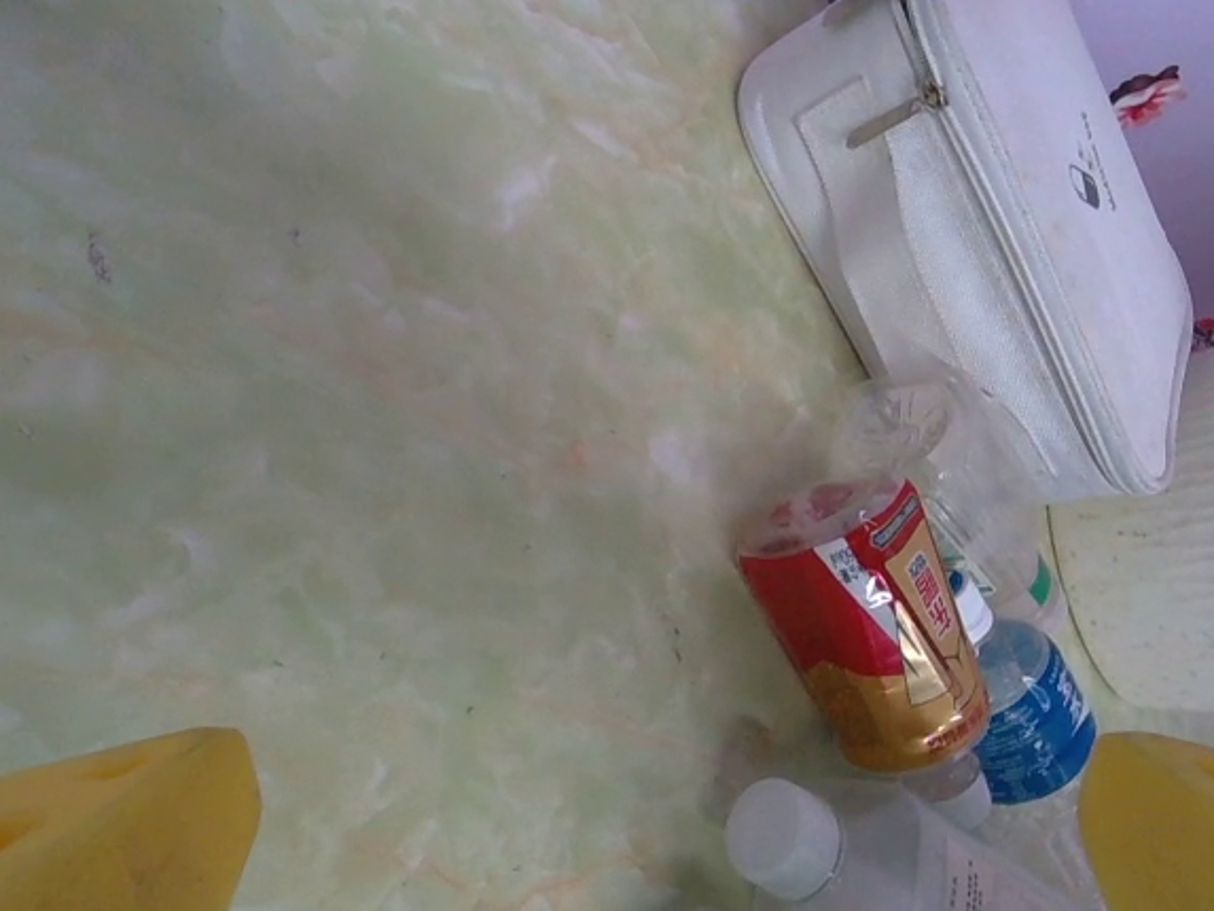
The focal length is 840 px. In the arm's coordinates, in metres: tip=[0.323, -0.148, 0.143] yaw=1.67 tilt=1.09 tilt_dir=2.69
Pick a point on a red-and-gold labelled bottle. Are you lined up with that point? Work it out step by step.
Red-and-gold labelled bottle: at (869, 632)
Spot straight below the gripper: (256, 734)
Error right in the image ≈ 0.168 m
Error up in the image ≈ 0.036 m
Image right, in the arm's axes = (cos(yaw), sin(yaw)) = (cos(1.67), sin(1.67)) = (-0.099, 0.995)
Image up, in the arm's axes = (-sin(yaw), cos(yaw)) = (-0.995, -0.099)
Move = error right × image right + error up × image up = 0.168 × (-0.099, 0.995) + 0.036 × (-0.995, -0.099) = (-0.052, 0.164) m
Goal = tip + move = (0.323, -0.148) + (-0.052, 0.164) = (0.271, 0.016) m
Length of the move = √((-0.052)² + 0.164²) = 0.172 m
Lined up (within 0.02 m)? 0.172 ≥ 0.02, so no
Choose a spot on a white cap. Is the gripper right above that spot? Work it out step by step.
White cap: at (784, 840)
Spot straight below the gripper: (256, 734)
Error right in the image ≈ 0.135 m
Error up in the image ≈ -0.025 m
Image right, in the arm's axes = (cos(yaw), sin(yaw)) = (cos(1.67), sin(1.67)) = (-0.099, 0.995)
Image up, in the arm's axes = (-sin(yaw), cos(yaw)) = (-0.995, -0.099)
Move = error right × image right + error up × image up = 0.135 × (-0.099, 0.995) + (-0.025) × (-0.995, -0.099) = (0.012, 0.137) m
Goal = tip + move = (0.323, -0.148) + (0.012, 0.137) = (0.335, -0.011) m
Length of the move = √(0.012² + 0.137²) = 0.138 m
Lined up (within 0.02 m)? 0.138 ≥ 0.02, so no
